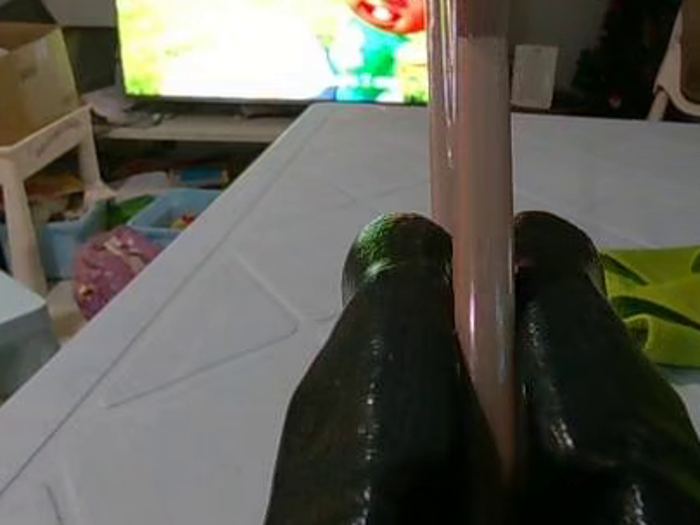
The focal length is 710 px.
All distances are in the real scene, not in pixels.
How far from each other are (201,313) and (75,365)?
0.197 feet

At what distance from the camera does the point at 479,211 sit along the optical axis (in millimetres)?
74

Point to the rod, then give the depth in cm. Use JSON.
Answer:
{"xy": [479, 142], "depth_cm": 7.6}

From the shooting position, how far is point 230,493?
23.6 centimetres

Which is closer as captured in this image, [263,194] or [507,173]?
[507,173]

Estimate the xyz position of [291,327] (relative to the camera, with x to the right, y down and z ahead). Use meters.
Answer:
(-0.026, 0.029, 0.330)

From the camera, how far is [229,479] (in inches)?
9.50

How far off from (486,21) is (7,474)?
23.3cm

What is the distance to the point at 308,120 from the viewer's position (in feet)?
2.318

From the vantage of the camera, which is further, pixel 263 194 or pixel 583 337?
pixel 263 194

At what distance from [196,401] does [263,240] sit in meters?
0.155

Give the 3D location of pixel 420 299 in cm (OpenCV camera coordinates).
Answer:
(0.7, 0.4, 7.3)

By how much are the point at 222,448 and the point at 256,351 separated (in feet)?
0.202

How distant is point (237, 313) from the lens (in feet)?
1.116

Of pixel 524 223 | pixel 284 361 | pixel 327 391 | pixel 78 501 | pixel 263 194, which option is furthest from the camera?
pixel 263 194

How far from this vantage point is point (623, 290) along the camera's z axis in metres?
0.348

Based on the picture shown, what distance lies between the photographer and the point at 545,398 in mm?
61

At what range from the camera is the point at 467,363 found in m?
0.070
